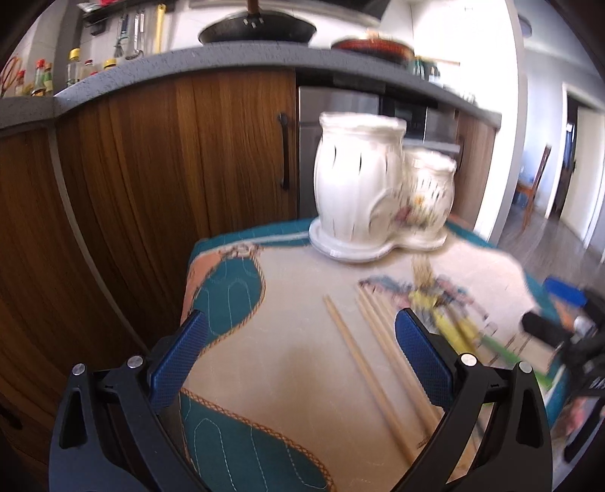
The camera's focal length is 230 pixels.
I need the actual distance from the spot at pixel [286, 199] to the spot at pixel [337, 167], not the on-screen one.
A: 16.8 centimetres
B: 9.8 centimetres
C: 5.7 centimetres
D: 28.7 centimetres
D

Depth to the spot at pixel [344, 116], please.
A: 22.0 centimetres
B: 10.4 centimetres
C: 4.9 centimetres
A

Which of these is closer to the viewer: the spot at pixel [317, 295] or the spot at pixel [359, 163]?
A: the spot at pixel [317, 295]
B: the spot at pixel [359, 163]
B

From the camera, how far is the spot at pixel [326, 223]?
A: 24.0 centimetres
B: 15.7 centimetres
A

